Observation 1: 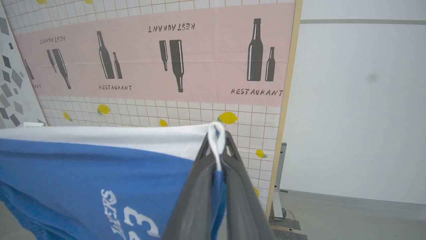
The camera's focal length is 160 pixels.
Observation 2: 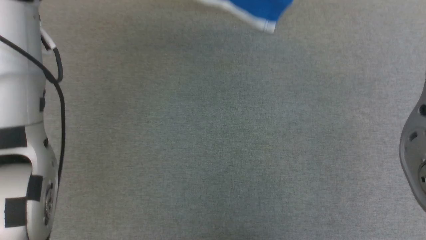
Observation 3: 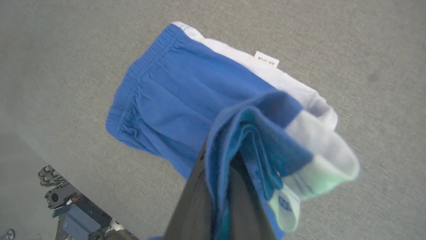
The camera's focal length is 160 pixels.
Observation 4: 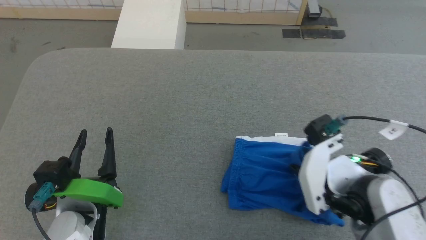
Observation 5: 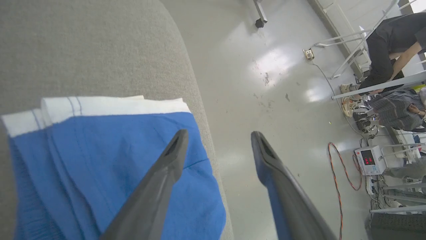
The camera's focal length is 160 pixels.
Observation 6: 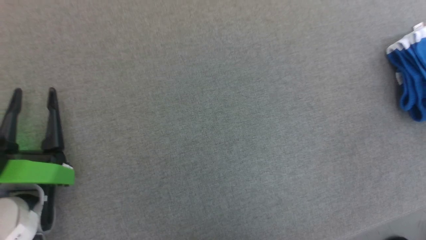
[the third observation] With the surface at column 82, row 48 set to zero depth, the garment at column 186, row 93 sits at -3.4 cm.
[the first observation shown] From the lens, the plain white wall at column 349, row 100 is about 64.9 cm away.
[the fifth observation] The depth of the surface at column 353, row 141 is 185.2 cm.
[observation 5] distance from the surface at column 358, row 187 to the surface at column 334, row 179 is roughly 44.0 cm
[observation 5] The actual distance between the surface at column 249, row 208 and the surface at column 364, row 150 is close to 174.6 cm.
